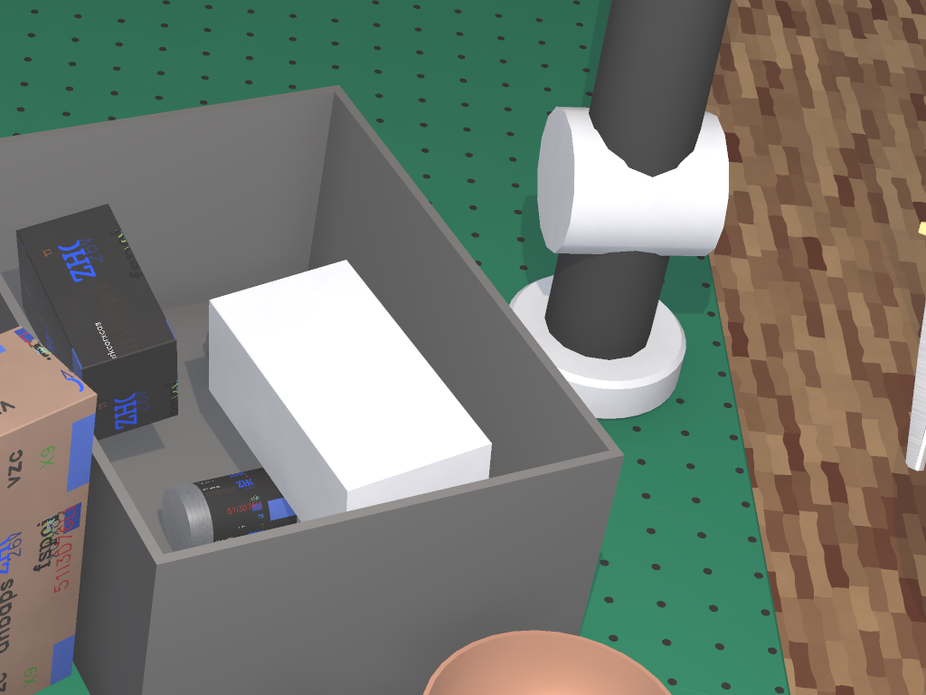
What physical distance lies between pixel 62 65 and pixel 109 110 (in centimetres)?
6.8

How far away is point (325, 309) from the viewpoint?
5.781 feet

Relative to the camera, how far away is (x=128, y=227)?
1880 millimetres

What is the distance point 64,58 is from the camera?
217.4 centimetres

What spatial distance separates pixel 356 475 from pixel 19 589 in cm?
21.2

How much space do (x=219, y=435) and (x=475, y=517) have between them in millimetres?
298

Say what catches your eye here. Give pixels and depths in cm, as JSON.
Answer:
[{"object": "box", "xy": [336, 395], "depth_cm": 170.0}]

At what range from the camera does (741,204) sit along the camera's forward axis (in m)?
3.56

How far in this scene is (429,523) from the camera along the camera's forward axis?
5.226ft

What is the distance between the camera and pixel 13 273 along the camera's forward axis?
1858mm

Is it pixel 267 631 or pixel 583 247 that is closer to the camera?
pixel 267 631

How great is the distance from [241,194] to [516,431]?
11.73 inches

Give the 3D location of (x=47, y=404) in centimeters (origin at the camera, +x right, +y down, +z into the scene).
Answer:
(-22.8, 3.1, 151.1)

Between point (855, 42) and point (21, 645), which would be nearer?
point (21, 645)

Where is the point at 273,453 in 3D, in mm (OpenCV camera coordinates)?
(-119, 67, 1736)

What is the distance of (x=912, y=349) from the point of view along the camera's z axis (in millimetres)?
3372

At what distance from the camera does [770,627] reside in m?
1.79

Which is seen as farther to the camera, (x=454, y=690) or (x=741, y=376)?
(x=741, y=376)
